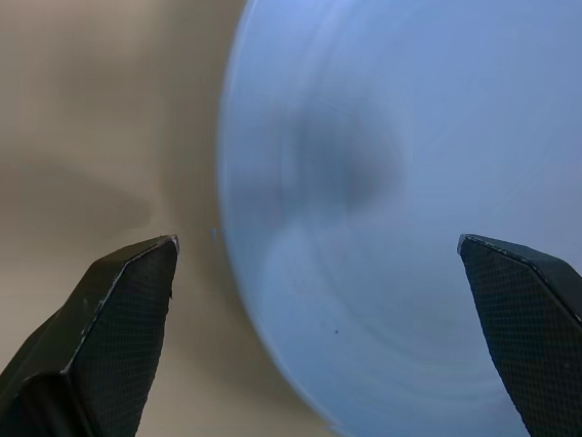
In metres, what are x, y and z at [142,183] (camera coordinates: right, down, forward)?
(-0.042, -0.010, 0.113)

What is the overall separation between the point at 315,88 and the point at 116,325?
0.271 ft

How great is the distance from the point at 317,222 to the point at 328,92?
0.126 feet

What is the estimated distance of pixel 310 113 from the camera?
4.64 inches

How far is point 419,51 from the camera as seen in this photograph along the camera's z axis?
12.3cm

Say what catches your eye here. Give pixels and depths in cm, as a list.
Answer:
- blue plate (415, 193): 13.0 cm

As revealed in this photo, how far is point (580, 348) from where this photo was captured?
2.50 inches

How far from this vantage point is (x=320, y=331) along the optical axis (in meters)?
0.13

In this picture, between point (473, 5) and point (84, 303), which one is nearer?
point (84, 303)

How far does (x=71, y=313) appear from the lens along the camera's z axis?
6.4cm

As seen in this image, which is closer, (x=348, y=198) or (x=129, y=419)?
(x=129, y=419)

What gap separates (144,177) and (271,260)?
0.142 feet

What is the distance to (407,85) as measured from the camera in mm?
124

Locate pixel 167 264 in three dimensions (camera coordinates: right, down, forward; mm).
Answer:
(-29, 11, 95)

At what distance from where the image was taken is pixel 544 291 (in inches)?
2.81

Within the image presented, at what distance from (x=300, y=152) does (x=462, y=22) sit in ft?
0.22

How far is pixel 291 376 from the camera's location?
0.12 meters
